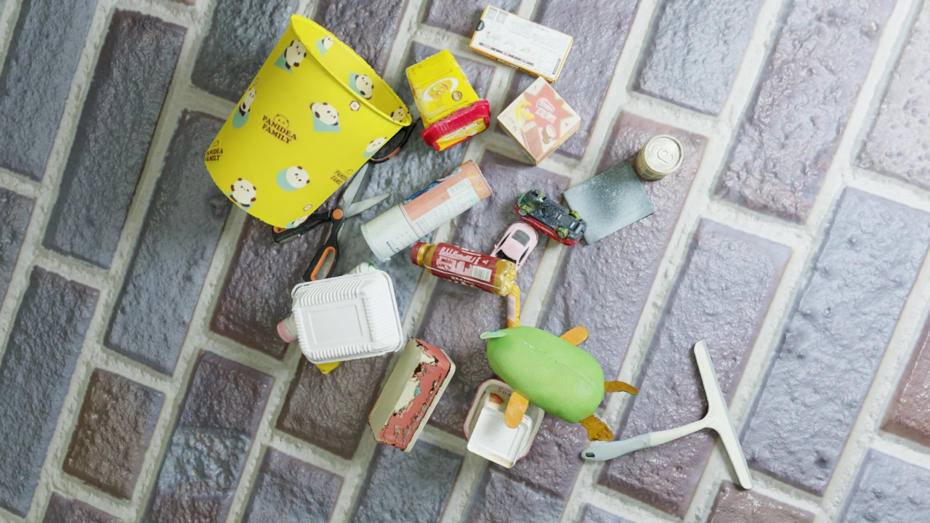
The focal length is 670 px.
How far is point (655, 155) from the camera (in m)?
0.982
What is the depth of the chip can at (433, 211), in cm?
108.2
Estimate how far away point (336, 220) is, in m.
1.125
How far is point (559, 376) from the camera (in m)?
0.977
